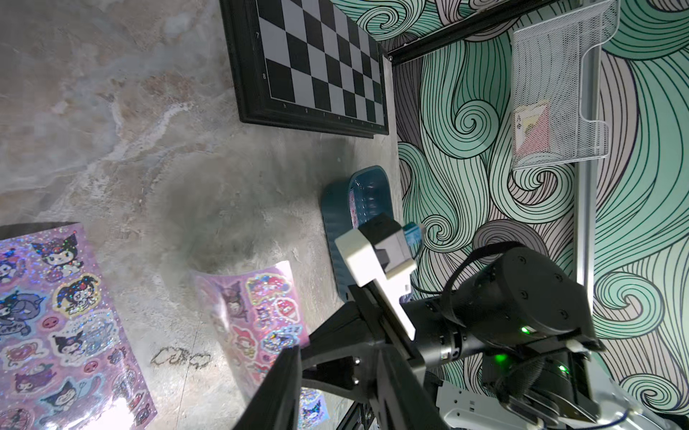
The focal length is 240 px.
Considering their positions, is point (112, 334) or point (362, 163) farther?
point (362, 163)

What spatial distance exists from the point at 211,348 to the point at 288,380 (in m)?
0.234

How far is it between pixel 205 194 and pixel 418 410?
0.865 feet

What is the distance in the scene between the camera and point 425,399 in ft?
0.215

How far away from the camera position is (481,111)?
641 millimetres

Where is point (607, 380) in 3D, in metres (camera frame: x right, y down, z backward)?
(0.261, 0.147, -0.235)

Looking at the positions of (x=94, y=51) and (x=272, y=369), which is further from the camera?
(x=94, y=51)

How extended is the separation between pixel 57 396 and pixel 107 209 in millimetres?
128

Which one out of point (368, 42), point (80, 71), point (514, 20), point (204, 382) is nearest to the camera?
point (80, 71)

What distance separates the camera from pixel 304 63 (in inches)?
12.89

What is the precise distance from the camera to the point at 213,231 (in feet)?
0.860

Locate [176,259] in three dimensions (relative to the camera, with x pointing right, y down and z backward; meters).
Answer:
(-0.158, 0.036, -0.233)

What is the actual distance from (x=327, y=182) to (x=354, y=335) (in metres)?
0.276

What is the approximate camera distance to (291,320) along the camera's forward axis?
0.209 m

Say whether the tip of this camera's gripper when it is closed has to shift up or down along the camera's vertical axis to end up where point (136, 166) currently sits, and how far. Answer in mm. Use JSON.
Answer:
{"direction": "up", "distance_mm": 94}

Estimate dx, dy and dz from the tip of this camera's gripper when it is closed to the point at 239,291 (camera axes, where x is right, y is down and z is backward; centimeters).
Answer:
(-8.0, 0.4, -9.8)

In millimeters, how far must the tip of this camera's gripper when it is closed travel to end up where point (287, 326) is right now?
127

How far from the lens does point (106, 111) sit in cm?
19.5

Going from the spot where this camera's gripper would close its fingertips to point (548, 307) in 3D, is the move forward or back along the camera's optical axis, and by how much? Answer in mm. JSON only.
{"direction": "forward", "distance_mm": 76}

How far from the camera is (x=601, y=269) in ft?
1.855

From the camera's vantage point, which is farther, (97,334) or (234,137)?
(234,137)

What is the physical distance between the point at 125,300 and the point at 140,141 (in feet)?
0.422

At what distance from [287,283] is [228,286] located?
4.6 cm

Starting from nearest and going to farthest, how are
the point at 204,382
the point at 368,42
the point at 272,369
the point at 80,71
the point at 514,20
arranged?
the point at 272,369, the point at 80,71, the point at 204,382, the point at 368,42, the point at 514,20

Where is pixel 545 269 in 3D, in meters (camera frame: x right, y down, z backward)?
(0.161, 0.037, -0.189)

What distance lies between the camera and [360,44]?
0.455 metres

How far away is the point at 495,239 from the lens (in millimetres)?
678
